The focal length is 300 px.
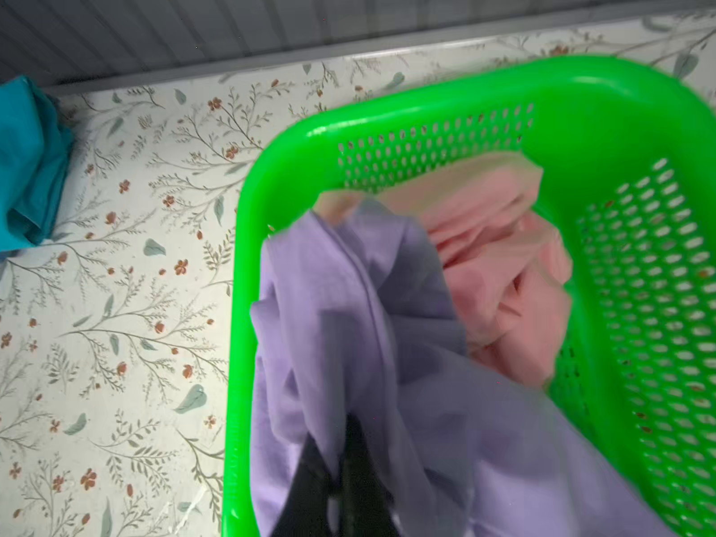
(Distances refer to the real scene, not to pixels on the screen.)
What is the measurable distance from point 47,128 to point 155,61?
0.163 m

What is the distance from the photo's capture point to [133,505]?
10.08 inches

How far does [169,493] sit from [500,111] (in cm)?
38.1

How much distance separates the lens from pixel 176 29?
36.3 cm

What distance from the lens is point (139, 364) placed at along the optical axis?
0.288 metres

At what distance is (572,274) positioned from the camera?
9.75 inches

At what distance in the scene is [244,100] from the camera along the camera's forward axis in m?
0.348

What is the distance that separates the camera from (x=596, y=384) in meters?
0.229

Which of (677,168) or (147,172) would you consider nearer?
(677,168)

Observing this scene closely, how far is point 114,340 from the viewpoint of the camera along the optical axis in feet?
0.982

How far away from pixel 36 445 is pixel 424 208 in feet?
1.408

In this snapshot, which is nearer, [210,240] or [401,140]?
[401,140]

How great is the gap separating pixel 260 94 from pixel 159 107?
14.4cm

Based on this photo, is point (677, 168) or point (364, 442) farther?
point (677, 168)

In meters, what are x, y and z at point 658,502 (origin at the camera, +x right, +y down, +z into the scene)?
(0.182, 0.133, 0.200)

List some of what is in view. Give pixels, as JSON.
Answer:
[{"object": "green plastic mesh basket", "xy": [434, 93]}, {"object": "crumpled lavender cloth t-shirt", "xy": [341, 316]}]

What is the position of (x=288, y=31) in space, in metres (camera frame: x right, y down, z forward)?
(-0.086, -0.273, 0.359)

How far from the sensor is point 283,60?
0.354 m
